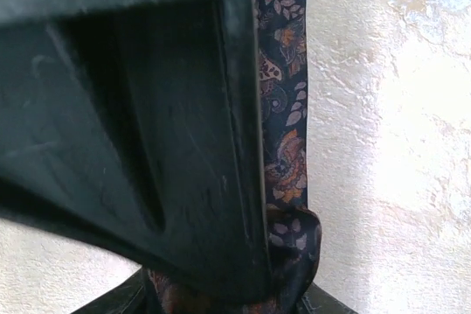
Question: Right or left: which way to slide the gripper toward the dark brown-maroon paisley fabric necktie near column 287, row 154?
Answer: Right.

